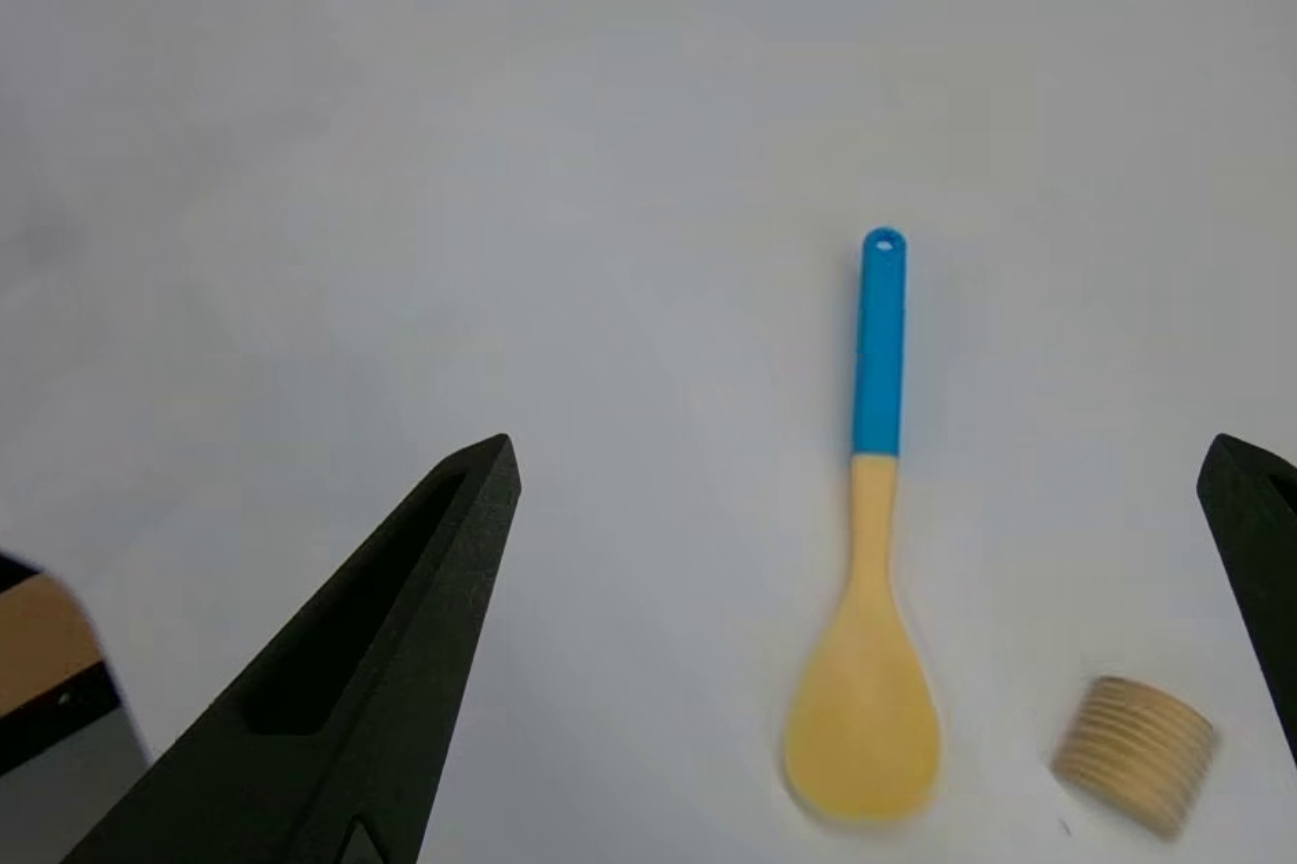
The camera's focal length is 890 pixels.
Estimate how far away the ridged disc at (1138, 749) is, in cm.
23.6
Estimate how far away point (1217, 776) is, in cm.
24.5
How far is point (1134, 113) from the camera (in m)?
0.35
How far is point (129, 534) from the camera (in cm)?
27.0
